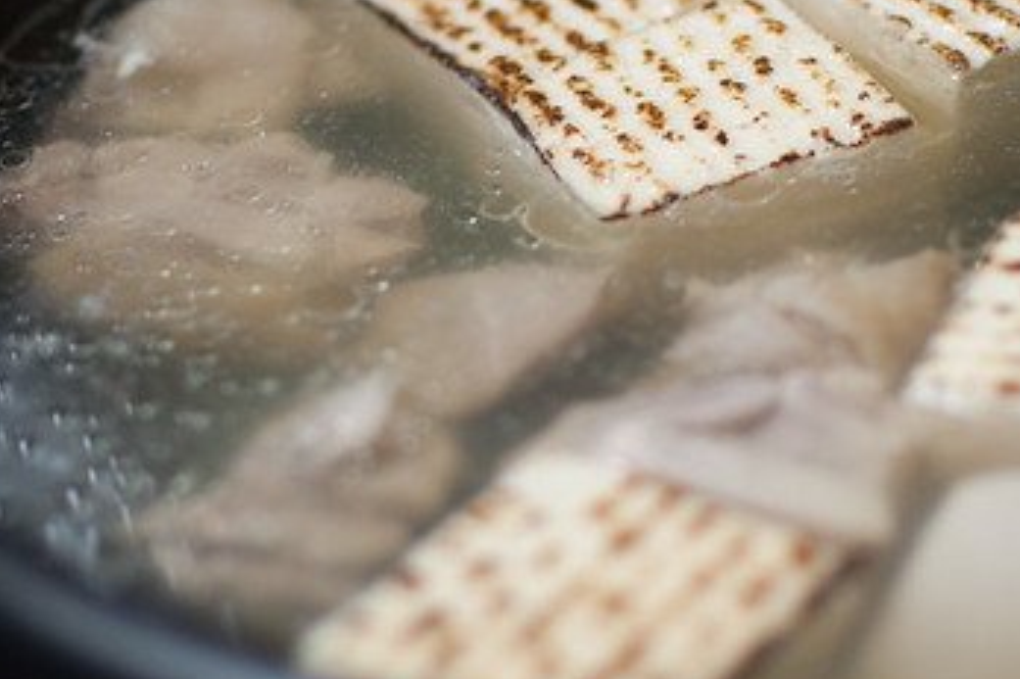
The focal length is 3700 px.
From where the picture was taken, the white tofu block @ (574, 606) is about 39.8 centimeters away.
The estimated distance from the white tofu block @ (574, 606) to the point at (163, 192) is 11.2 centimeters.
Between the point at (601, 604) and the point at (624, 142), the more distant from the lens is the point at (624, 142).
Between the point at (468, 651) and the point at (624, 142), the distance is 10.3 centimeters.
